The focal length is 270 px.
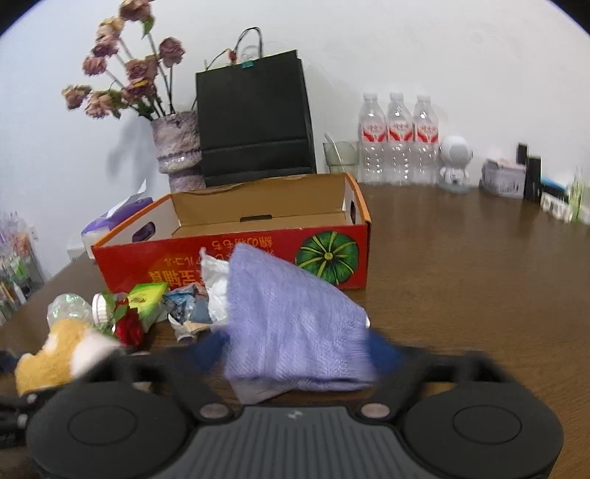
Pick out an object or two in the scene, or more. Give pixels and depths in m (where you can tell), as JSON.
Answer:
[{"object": "green packet", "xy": [148, 299], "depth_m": 0.256}, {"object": "folded lilac woven cloth", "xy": [291, 324]}, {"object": "worktop", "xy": [461, 280], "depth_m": 0.260}, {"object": "red box", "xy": [209, 241], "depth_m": 0.252}]

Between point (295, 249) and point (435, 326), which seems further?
point (295, 249)

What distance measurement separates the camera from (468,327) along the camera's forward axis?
0.202m

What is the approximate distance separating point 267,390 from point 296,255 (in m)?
0.129

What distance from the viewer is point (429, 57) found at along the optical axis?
458mm

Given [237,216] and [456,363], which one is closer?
[456,363]

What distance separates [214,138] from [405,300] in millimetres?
535

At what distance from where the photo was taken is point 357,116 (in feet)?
1.912

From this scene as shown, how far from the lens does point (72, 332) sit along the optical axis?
16.0cm

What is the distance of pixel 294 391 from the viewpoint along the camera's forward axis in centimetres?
16.9

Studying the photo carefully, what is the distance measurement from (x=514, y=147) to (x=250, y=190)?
27.31 inches

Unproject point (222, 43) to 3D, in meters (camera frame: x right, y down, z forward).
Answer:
(-0.195, -0.579, 0.520)

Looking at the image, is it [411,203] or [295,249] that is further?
[411,203]

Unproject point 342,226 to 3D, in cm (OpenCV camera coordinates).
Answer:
(3.9, -3.3, 23.5)

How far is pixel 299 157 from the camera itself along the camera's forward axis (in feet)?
1.798

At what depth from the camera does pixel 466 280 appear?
0.849 feet

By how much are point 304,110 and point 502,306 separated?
0.491m

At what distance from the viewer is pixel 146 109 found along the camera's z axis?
526 millimetres
